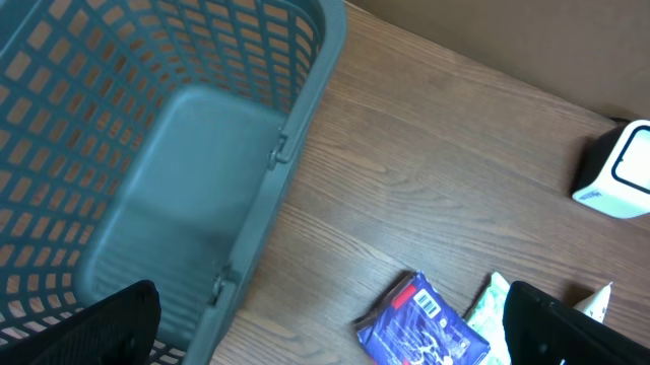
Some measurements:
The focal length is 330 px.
How far is the point at (232,89) located from the point at (456,246) (inches)? Leave out the unit.

16.6

Can you tell me which is farther away, the point at (596,90) or the point at (166,327)?

point at (596,90)

The point at (225,127) is how far from the camera (inches)? Leave out the unit.

20.4

What's the depth to the point at (109,241) (inches)? Leave out the unit.

18.7

